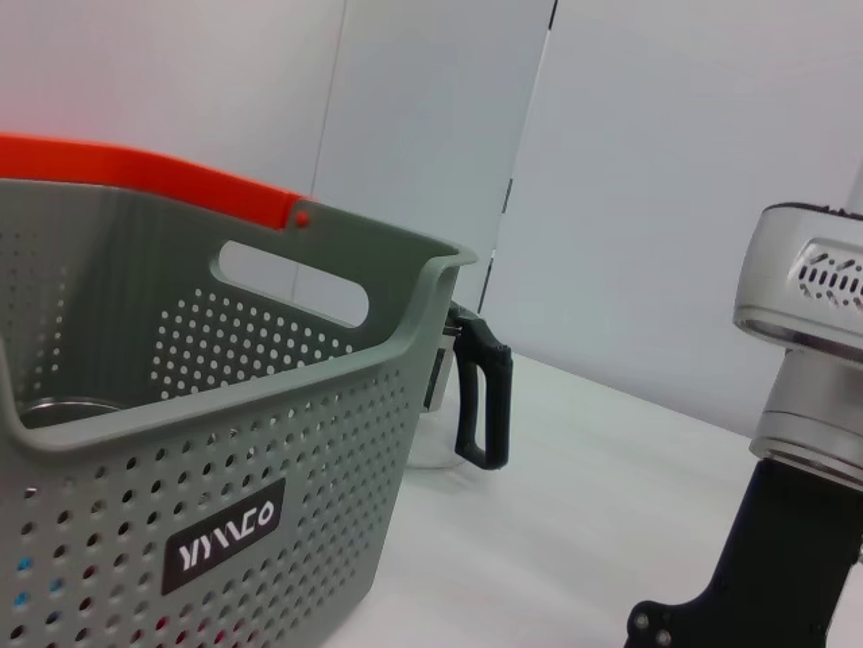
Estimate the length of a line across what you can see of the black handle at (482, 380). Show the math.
Real span: about 11.0 cm
Edge pixels: (480, 319), (485, 469)
Apparent span = sqrt((485 - 480)^2 + (469 - 319)^2) = 150 px
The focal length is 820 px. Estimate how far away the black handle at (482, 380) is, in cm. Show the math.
Distance = focal length * real span / apparent span = 820 * 11.0 / 150 = 60.1 cm
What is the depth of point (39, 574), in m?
0.217
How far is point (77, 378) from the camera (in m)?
0.507
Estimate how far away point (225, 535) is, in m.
0.279
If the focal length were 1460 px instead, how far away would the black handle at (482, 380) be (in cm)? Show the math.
Distance = focal length * real span / apparent span = 1460 * 11.0 / 150 = 107.1 cm
